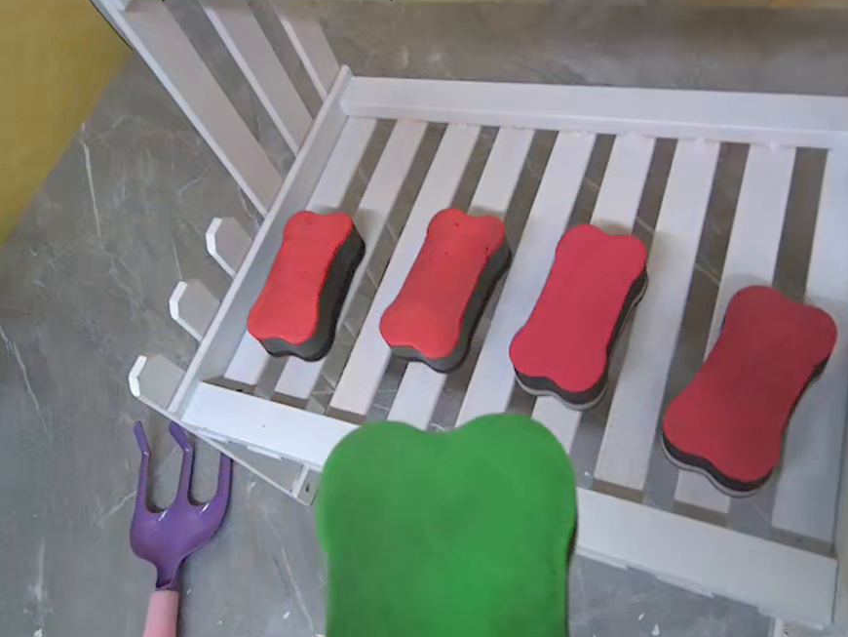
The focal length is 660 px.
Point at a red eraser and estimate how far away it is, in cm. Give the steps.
Pixel: (723, 423)
Edge pixels: (704, 472), (790, 300)
Span in pixels = sqrt((790 - 704)**2 + (472 - 300)**2) = 192 px
Physical span ~ 7.3 cm
Distance from the camera = focal length * physical span / span in pixels = 660 * 7.3 / 192 = 25.1 cm
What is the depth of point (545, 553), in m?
0.09
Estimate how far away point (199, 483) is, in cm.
46.8
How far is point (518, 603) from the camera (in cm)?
9.0
